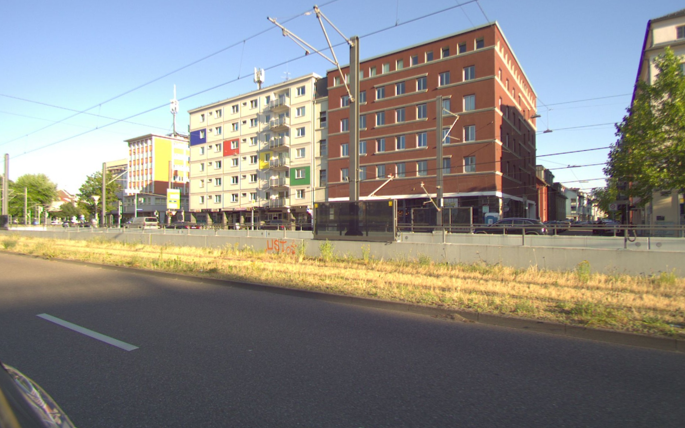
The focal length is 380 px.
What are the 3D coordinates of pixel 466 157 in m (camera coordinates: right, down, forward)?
(12.83, -5.72, 38.99)

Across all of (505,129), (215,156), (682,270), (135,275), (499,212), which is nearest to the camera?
(682,270)

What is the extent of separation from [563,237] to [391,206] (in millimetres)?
8895

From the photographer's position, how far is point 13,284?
8.69 meters

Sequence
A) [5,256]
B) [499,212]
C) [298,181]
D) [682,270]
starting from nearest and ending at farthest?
[682,270]
[5,256]
[499,212]
[298,181]

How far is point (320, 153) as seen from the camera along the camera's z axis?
166ft

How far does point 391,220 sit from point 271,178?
45719 millimetres

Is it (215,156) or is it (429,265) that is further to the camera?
(215,156)

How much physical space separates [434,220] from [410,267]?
31.4ft

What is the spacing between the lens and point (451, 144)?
39645mm

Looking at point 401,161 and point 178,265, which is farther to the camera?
point 401,161

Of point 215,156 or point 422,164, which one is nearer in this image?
point 422,164

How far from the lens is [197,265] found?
10899 millimetres

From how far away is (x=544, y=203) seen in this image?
65.7 m

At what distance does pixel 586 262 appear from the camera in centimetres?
839

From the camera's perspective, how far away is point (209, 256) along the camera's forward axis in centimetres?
1374

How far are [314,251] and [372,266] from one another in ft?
9.67

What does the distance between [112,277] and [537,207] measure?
6810 centimetres

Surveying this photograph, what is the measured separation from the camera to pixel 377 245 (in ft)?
37.2

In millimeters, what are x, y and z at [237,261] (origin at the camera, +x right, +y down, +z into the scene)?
(-3462, 1512, 12316)

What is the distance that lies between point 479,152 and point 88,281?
36122 millimetres

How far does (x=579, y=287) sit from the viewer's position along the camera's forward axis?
696 cm

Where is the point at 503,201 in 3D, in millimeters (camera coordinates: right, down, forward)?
(15918, -1254, 37244)
